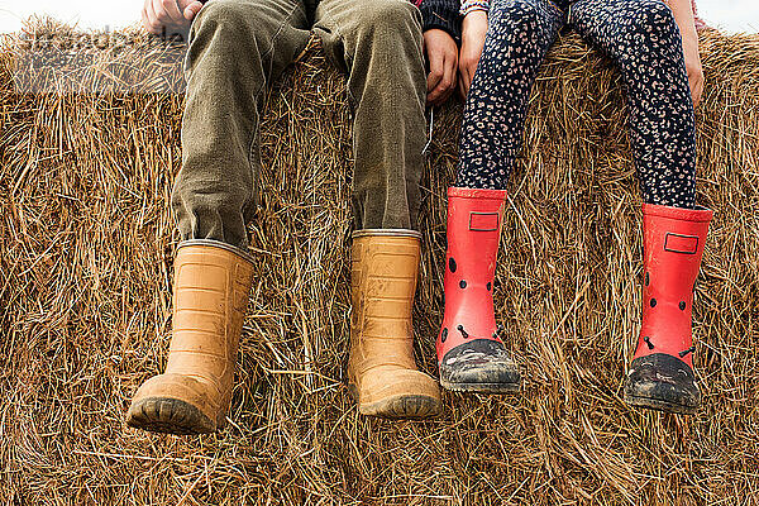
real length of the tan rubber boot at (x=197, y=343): 0.24 m
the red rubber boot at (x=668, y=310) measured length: 0.26 m
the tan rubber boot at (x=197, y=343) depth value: 1.23 m
